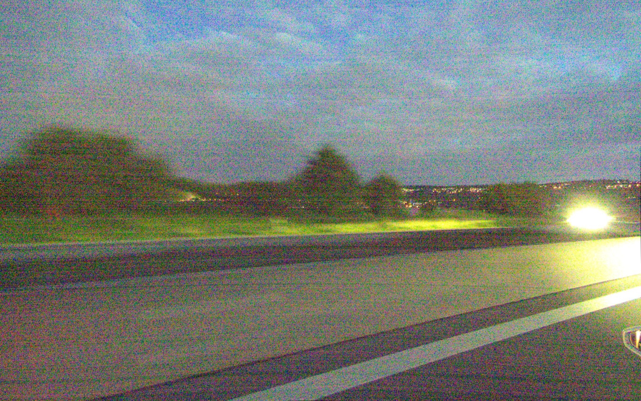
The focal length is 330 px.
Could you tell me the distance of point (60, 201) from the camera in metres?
21.4

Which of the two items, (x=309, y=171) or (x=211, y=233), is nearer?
(x=211, y=233)

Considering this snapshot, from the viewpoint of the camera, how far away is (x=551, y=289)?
5.72 m

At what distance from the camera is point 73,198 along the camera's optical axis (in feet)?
71.2

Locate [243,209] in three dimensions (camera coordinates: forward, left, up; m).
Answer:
(27.57, 6.65, -0.51)

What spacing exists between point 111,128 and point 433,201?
3258 centimetres

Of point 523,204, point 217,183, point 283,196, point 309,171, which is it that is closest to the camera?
point 217,183

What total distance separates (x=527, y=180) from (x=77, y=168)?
55.8 metres

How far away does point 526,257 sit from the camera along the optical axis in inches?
223

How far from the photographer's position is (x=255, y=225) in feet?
85.8

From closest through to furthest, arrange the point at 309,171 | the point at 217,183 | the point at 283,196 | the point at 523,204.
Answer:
the point at 217,183
the point at 283,196
the point at 309,171
the point at 523,204

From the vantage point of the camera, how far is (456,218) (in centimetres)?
3805

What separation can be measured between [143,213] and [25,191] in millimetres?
6576

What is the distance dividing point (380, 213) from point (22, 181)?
2878cm

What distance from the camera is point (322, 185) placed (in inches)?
1211

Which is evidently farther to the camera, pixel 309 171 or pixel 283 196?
pixel 309 171

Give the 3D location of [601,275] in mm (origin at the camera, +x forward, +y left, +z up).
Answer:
(6733, -5708, -1437)

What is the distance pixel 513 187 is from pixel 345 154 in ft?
89.5

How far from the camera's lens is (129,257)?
18.5 feet

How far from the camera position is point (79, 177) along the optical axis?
21.4 m

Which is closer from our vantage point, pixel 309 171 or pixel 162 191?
pixel 162 191

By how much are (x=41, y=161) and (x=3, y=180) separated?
2168 millimetres

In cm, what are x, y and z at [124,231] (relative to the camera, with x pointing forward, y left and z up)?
(1979, 1194, -165)
